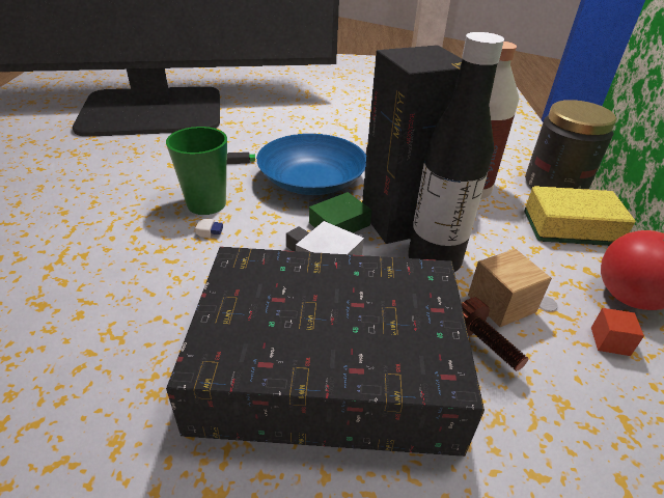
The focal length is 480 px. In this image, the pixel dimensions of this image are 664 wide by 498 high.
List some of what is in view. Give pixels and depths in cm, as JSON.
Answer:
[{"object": "cube", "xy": [509, 286], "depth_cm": 42.6}, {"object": "jar", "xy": [571, 145], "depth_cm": 58.0}, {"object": "bottle", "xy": [458, 158], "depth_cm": 42.0}, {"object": "box", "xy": [404, 131], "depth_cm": 45.6}]

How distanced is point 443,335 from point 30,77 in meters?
0.928

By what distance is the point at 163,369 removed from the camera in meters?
0.400

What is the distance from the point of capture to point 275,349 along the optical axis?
13.54 inches

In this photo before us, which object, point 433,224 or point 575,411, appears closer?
point 575,411

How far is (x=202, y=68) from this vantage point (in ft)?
3.166

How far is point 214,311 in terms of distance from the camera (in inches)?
14.56

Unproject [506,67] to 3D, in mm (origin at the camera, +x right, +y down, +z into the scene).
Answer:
(197, -204, 536)

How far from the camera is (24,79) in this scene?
0.886 metres

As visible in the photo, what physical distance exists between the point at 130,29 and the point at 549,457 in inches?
29.74

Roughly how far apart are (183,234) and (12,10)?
1.445 ft

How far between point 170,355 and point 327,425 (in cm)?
16.0

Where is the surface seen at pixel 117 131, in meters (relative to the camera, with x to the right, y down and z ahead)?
(-0.324, -0.178, 0.720)

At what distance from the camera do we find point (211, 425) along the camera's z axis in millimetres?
342

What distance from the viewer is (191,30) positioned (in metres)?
0.725

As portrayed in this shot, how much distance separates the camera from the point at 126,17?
698 millimetres

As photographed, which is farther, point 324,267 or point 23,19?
point 23,19

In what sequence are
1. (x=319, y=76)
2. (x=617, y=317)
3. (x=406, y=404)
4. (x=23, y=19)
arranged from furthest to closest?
(x=319, y=76)
(x=23, y=19)
(x=617, y=317)
(x=406, y=404)
